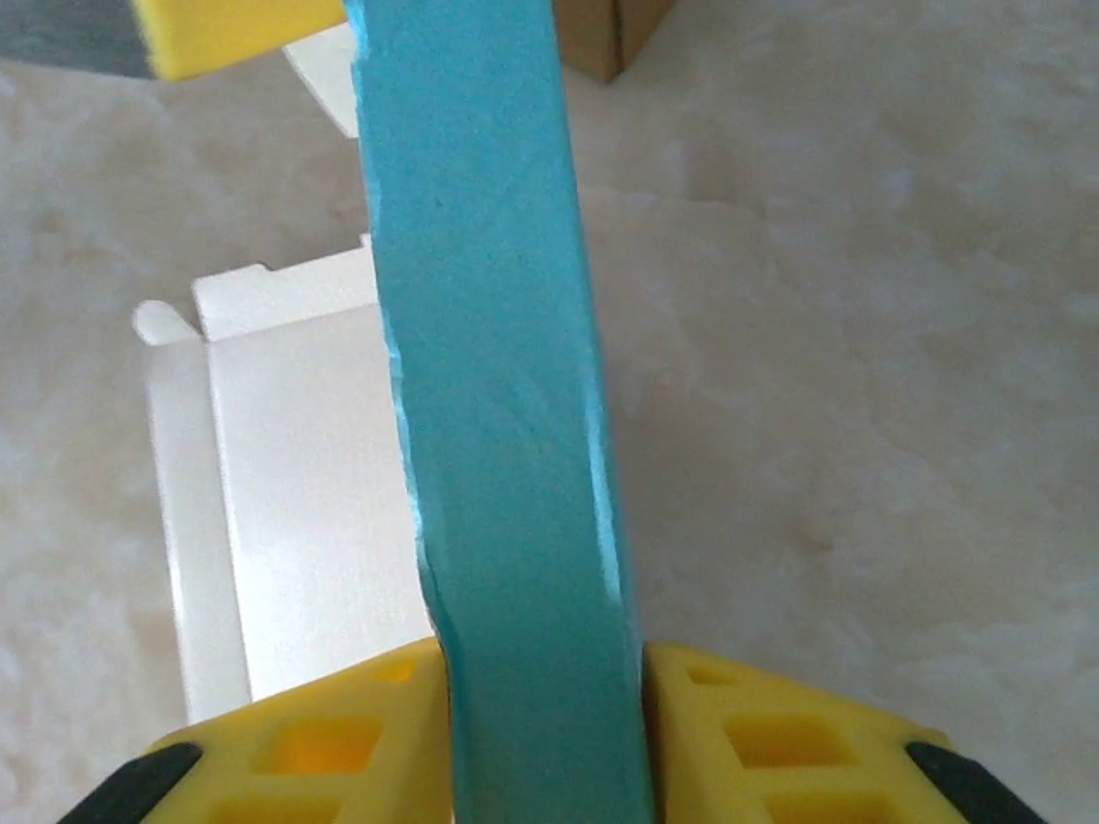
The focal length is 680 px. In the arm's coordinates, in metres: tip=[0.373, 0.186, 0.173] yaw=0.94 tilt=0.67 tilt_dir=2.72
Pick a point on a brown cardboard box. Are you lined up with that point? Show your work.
Brown cardboard box: pixel (605, 35)
Where the gripper would land if lowered straight down: (554, 674)
Offset right in the image ≈ 0.003 m
Offset up in the image ≈ 0.210 m
Image right, in the arm's axes = (cos(yaw), sin(yaw)) = (cos(0.94), sin(0.94)) = (0.590, 0.808)
Image up, in the arm's axes = (-sin(yaw), cos(yaw)) = (-0.808, 0.590)
Move = offset right * image right + offset up * image up = 0.003 * (0.590, 0.808) + 0.210 * (-0.808, 0.590) = (-0.168, 0.126) m
Goal = tip + move = (0.373, 0.186) + (-0.168, 0.126) = (0.205, 0.312) m
Distance to move = sqrt((-0.168)^2 + 0.126^2) = 0.210 m
Lined up (within 0.02 m)? 0.210 >= 0.02, so no
